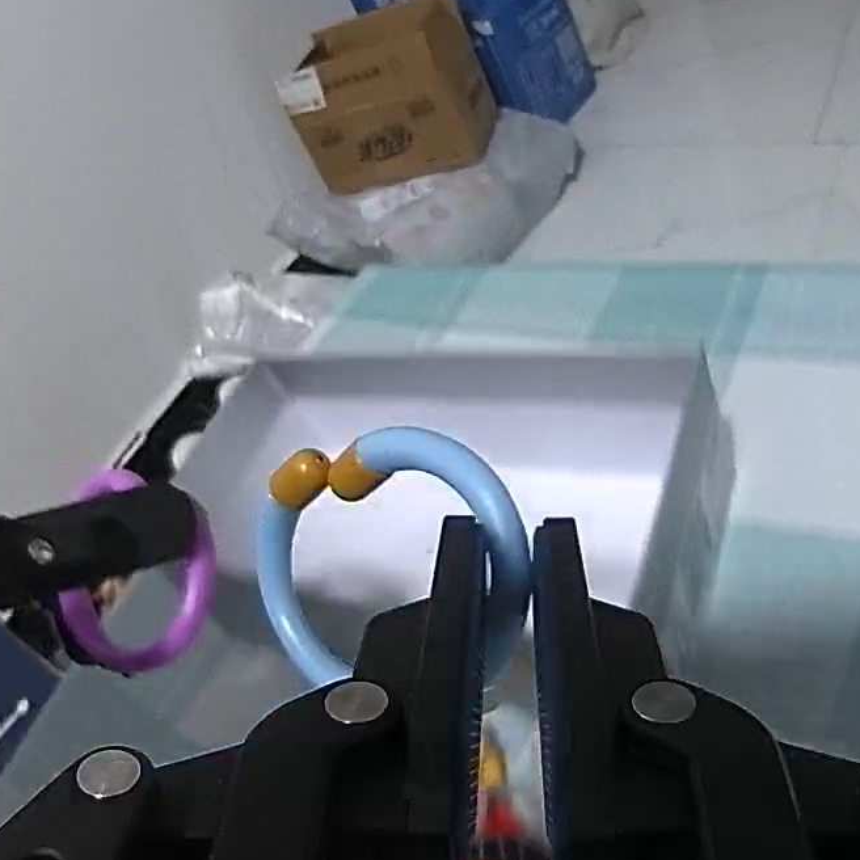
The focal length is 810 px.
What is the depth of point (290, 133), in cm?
124.4
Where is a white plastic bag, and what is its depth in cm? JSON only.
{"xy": [471, 216], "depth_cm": 111.6}
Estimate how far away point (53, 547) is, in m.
0.14
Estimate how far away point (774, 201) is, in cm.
106.5
